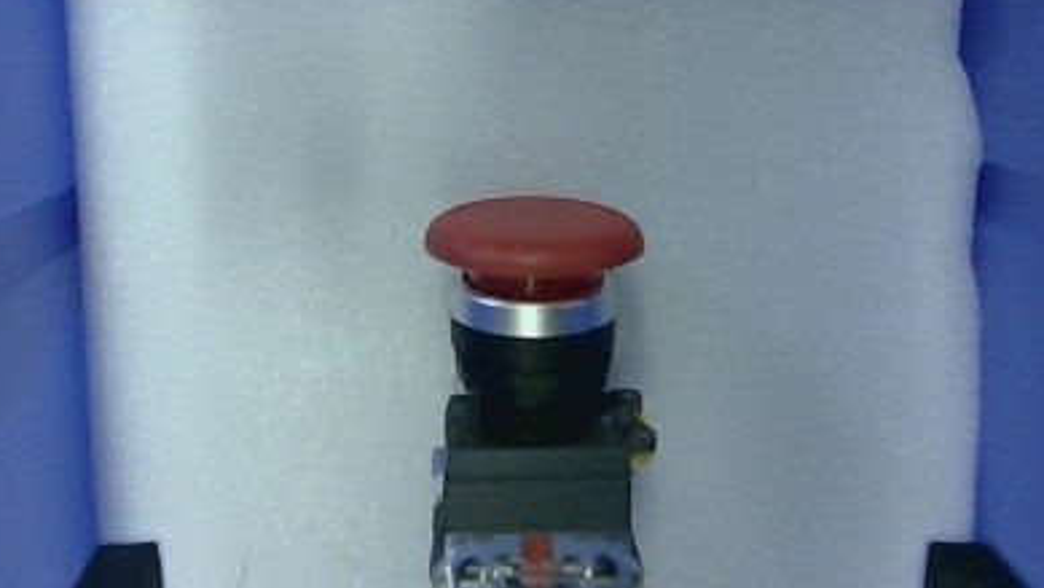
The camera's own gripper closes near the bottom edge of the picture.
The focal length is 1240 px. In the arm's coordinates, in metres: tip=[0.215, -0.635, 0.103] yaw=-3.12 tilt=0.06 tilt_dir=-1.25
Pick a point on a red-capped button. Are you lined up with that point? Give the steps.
Red-capped button: at (519, 248)
Going straight down, the gripper lands at: (539, 439)
Gap right in the image ≈ -0.002 m
Gap up in the image ≈ 0.034 m
Image right, in the arm's axes = (cos(yaw), sin(yaw)) = (cos(-3.12), sin(-3.12)) = (-1.000, -0.022)
Image up, in the arm's axes = (-sin(yaw), cos(yaw)) = (0.022, -1.000)
Move = gap right × image right + gap up × image up = -0.002 × (-1.000, -0.022) + 0.034 × (0.022, -1.000) = (0.003, -0.034) m
Goal = tip + move = (0.215, -0.635) + (0.003, -0.034) = (0.218, -0.669) m
Length of the move = √(0.003² + (-0.034)²) = 0.034 m
Lined up (within 0.02 m)? 0.034 ≥ 0.02, so no
